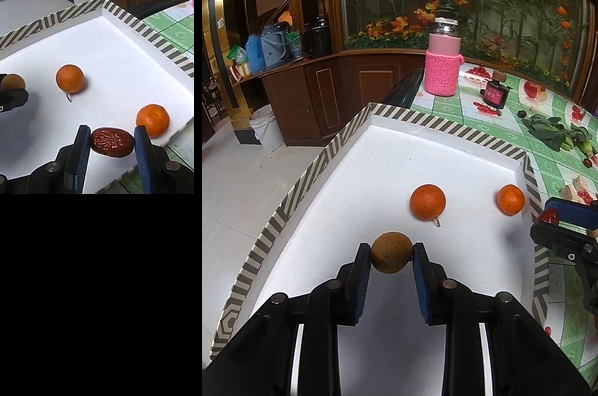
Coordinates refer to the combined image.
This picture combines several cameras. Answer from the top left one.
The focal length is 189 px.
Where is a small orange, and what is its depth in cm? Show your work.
Pixel: (153, 120)
Edges: (141, 108), (166, 131)
Apparent span = √((166 - 141)² + (131 - 108)²) = 34 px
True span ≈ 3.2 cm
Distance = focal length × true span / apparent span = 189 × 3.2 / 34 = 17.8 cm
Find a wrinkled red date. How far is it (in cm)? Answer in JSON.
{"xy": [112, 142], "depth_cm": 11.1}
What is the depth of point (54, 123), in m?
0.188
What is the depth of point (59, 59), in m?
0.245
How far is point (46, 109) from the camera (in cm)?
19.8
